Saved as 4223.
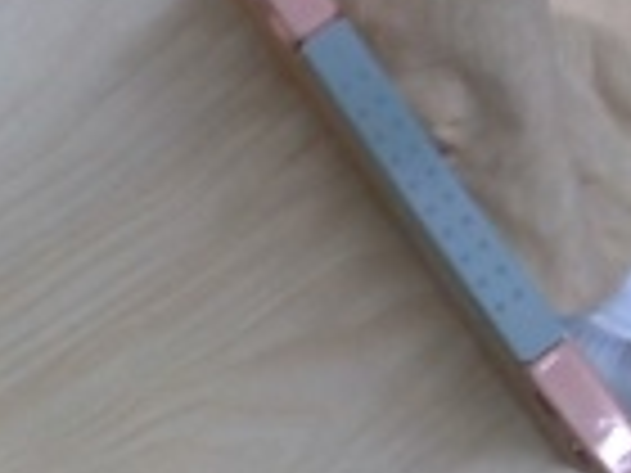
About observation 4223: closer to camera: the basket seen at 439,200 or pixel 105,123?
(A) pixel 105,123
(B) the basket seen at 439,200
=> (B) the basket seen at 439,200
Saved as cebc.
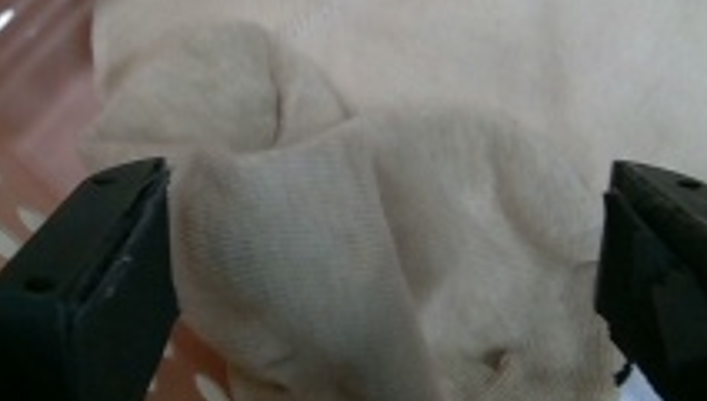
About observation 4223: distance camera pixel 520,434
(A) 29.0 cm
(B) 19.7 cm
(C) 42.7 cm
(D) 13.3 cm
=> (A) 29.0 cm
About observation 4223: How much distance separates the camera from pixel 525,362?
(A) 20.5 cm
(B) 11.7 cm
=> (A) 20.5 cm
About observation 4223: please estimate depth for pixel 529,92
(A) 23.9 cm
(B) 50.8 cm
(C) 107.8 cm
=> (A) 23.9 cm
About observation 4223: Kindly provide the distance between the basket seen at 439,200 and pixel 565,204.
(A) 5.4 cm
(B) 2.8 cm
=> (A) 5.4 cm
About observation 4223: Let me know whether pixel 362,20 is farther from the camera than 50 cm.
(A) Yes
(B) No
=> (B) No
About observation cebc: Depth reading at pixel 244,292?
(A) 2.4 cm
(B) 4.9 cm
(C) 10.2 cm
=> (C) 10.2 cm
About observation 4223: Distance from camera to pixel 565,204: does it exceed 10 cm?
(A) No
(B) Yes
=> (B) Yes
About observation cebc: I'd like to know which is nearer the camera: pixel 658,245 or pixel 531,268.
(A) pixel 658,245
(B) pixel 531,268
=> (A) pixel 658,245
